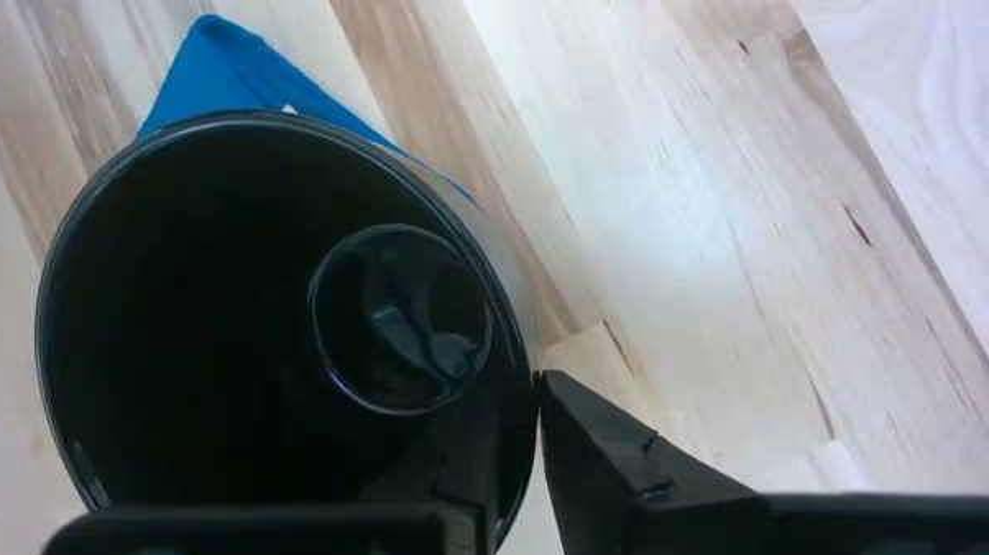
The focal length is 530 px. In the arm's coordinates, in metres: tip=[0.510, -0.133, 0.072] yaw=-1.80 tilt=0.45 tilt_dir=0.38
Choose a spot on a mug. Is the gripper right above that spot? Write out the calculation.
Mug: pixel (268, 312)
Where the gripper would land: (556, 353)
Offset right in the image ≈ -0.083 m
Offset up in the image ≈ 0.013 m
Image right, in the arm's axes = (cos(yaw), sin(yaw)) = (cos(-1.80), sin(-1.80)) = (-0.227, -0.974)
Image up, in the arm's axes = (-sin(yaw), cos(yaw)) = (0.974, -0.227)
Move = offset right × image right + offset up × image up = -0.083 × (-0.227, -0.974) + 0.013 × (0.974, -0.227) = (0.032, 0.078) m
Goal = tip + move = (0.510, -0.133) + (0.032, 0.078) = (0.542, -0.055) m
Distance to move = √(0.032² + 0.078²) = 0.084 m
Lined up (within 0.02 m)? 0.084 ≥ 0.02, so no
